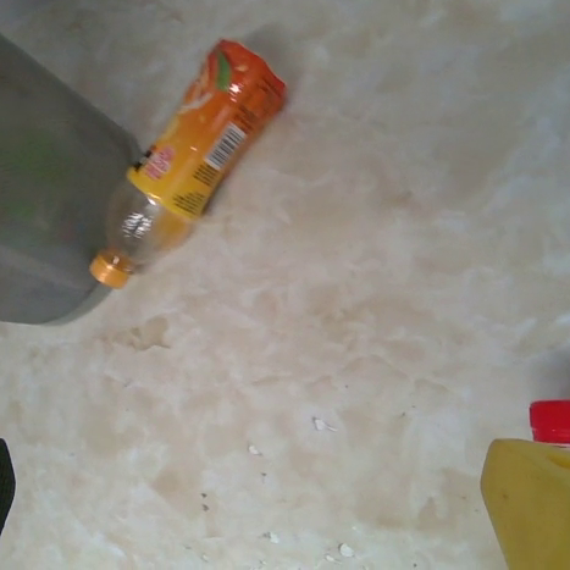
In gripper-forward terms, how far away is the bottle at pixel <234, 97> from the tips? 11.2 in
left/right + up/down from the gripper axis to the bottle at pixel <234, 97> 0.2 in to the left; 1.7 in up
